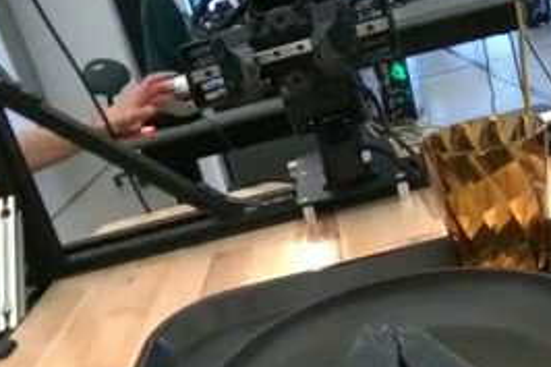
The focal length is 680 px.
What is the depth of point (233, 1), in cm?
62.2
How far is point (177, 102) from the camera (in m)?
1.226
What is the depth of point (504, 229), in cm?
49.5
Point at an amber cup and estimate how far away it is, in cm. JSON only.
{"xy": [485, 152], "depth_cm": 47.4}
